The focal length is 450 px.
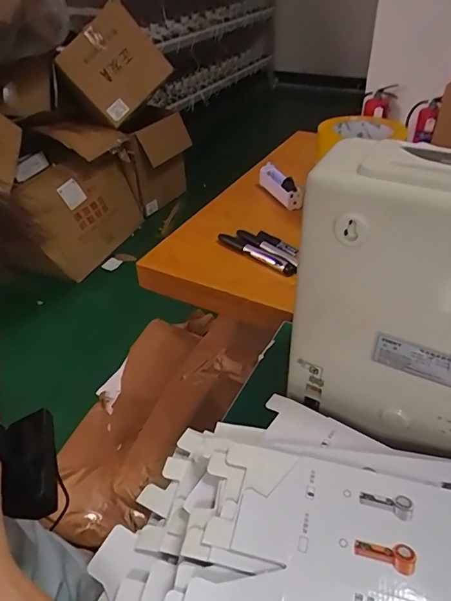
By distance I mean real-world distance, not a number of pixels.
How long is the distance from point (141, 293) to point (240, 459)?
173.6 centimetres

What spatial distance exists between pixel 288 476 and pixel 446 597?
10.1cm

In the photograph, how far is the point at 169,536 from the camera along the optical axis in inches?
11.80

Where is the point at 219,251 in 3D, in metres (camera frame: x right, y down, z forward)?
(-0.009, -0.069, 0.628)

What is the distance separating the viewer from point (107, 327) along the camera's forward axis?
2.004 meters

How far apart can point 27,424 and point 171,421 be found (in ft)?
2.197

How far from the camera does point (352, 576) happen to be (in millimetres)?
245

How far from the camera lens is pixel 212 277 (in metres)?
0.584

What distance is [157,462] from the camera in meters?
0.830

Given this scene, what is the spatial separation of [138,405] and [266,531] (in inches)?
36.89

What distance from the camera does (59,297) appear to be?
2.014 metres

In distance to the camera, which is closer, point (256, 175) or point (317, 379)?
point (317, 379)

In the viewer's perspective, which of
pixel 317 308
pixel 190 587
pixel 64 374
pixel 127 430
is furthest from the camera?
pixel 64 374

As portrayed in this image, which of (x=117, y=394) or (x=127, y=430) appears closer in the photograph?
(x=127, y=430)

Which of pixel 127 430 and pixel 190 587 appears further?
pixel 127 430

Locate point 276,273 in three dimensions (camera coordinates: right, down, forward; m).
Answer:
(0.066, -0.035, 0.583)

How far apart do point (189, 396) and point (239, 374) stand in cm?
12.1

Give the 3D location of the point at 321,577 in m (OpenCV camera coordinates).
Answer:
(0.052, 0.151, 0.246)

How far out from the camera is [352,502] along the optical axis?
274 millimetres

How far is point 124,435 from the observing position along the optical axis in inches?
42.58

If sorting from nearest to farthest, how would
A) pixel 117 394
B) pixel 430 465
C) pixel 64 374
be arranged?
pixel 430 465, pixel 117 394, pixel 64 374

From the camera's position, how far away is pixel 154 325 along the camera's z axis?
138.2 centimetres

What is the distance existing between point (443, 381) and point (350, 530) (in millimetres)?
119
